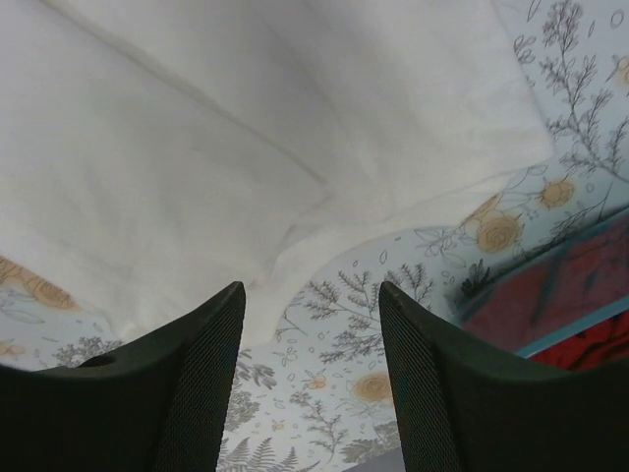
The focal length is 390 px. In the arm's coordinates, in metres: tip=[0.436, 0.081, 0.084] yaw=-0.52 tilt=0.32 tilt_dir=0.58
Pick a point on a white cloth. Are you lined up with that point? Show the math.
White cloth: at (195, 147)
Going straight down, the gripper lands at: (293, 204)
Offset right in the picture ≈ -0.045 m
Offset up in the picture ≈ 0.034 m
Picture right, in the arm's axes = (cos(yaw), sin(yaw)) = (cos(-0.52), sin(-0.52)) = (0.868, -0.497)
Picture up, in the arm's axes = (-sin(yaw), cos(yaw)) = (0.497, 0.868)
Move = offset right × picture right + offset up × picture up = -0.045 × (0.868, -0.497) + 0.034 × (0.497, 0.868) = (-0.022, 0.052) m
Target = tip + move = (0.436, 0.081) + (-0.022, 0.052) = (0.414, 0.133) m
Distance to move = √((-0.022)² + 0.052²) = 0.056 m
Lined up (within 0.02 m)? 0.056 ≥ 0.02, so no
